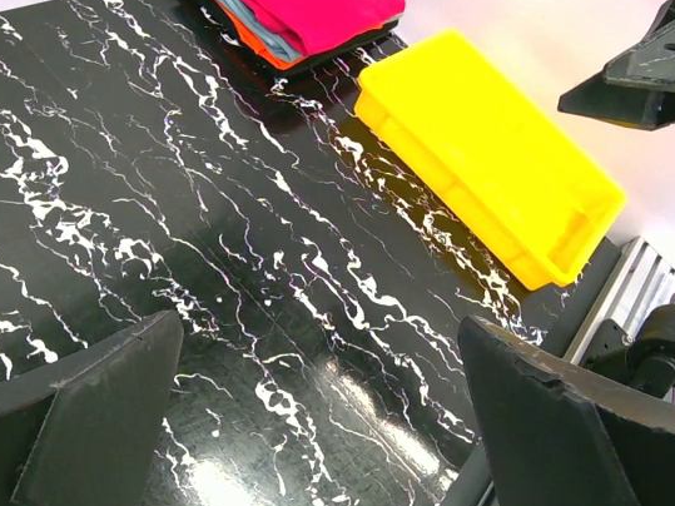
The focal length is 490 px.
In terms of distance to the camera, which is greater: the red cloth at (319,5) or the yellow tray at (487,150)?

yellow tray

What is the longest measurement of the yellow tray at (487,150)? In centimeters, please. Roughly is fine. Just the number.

37

